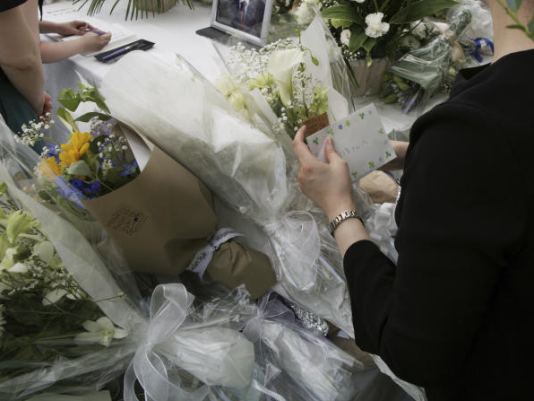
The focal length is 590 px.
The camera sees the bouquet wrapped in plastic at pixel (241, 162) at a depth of 962 mm.
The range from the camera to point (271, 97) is 1035 mm.
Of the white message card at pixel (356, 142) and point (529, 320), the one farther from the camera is the white message card at pixel (356, 142).
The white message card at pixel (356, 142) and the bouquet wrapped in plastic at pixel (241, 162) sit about 195 mm from each other.
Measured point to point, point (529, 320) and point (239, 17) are 1209 mm apart.
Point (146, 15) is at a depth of 1821 mm.
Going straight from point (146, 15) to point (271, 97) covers 973 mm.
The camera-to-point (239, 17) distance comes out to 1672 mm.
